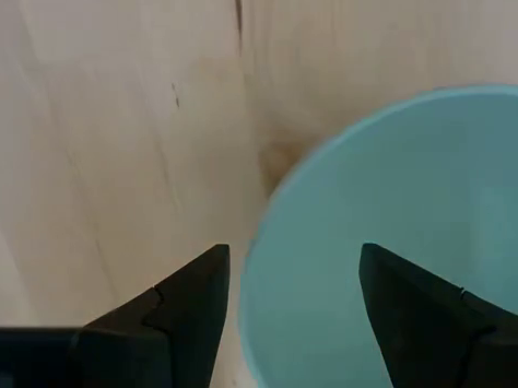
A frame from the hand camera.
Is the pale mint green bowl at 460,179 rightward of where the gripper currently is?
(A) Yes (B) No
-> A
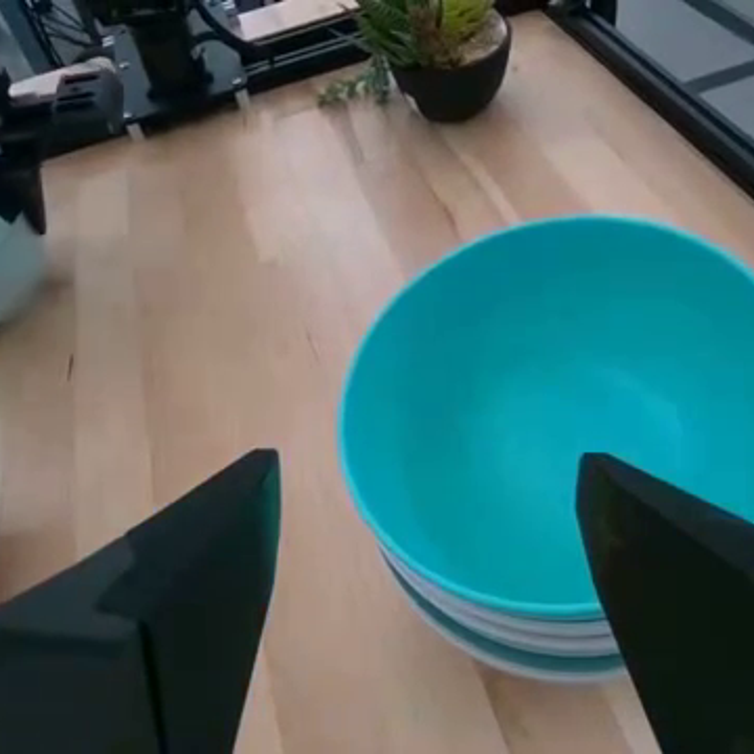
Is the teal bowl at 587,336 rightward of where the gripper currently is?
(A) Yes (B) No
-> A
